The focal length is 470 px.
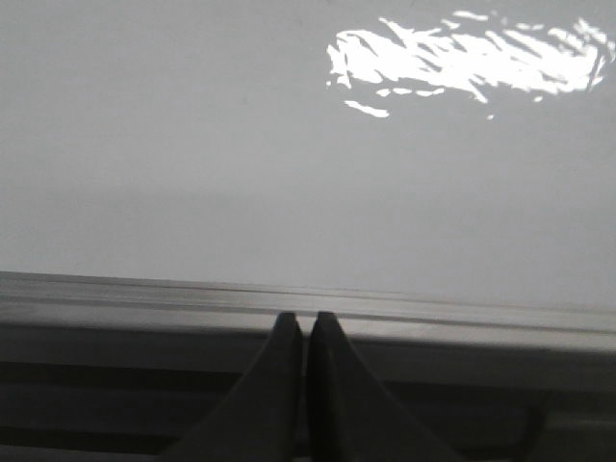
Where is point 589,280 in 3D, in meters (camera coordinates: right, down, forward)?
(0.119, 0.029, 0.203)

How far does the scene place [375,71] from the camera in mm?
209

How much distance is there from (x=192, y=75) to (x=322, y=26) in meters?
0.061

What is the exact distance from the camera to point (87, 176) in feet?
0.638

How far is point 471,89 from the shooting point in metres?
0.210

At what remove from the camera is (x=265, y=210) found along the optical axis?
19.7 centimetres

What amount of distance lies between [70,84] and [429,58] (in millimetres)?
154

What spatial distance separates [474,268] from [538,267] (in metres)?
0.027

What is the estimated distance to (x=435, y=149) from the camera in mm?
206

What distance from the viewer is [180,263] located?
0.191 m

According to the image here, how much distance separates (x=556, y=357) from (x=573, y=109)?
0.107 metres

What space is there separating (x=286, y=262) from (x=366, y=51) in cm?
9.9

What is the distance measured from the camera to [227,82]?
0.204 meters

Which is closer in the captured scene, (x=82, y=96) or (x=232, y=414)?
(x=232, y=414)

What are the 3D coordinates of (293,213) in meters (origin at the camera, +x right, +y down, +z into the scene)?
(-0.006, 0.001, 0.198)

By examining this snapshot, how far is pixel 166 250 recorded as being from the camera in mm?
192

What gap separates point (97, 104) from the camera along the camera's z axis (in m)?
0.200

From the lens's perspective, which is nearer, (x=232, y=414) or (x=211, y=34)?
(x=232, y=414)

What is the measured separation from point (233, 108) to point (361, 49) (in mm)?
62

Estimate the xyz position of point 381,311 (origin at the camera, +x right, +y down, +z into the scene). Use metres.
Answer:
(0.029, 0.040, 0.190)
